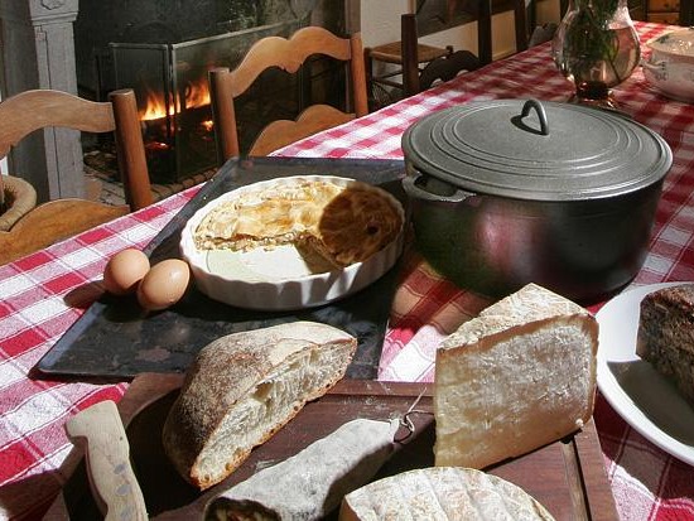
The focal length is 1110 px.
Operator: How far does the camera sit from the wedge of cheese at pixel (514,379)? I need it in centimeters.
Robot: Around 88.7 centimeters
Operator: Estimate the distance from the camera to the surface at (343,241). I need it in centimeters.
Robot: Around 116.3 centimeters
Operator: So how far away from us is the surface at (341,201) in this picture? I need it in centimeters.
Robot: Around 124.6 centimeters
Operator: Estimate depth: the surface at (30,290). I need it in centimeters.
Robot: Around 112.1 centimeters
